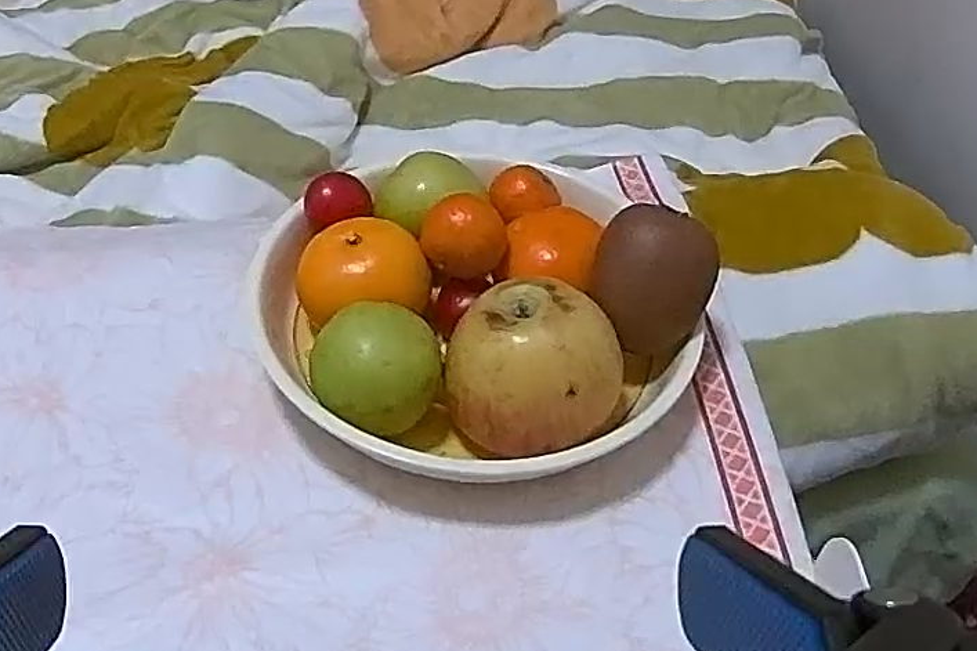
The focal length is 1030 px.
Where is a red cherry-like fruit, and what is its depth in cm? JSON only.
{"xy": [337, 195], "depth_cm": 48.2}
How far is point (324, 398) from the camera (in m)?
0.408
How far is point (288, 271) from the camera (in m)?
0.483
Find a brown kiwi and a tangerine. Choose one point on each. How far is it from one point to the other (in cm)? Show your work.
Brown kiwi: pixel (652, 284), depth ≈ 41.5 cm
Tangerine: pixel (361, 259), depth ≈ 44.1 cm
Difference across the image ≈ 12.1 cm
Depth difference = 44.1 - 41.5 = 2.6 cm
Straight-line distance = √(difference across the image² + depth difference²) = √(12.1² + 2.6²) = 12.4 cm
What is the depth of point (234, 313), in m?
0.489
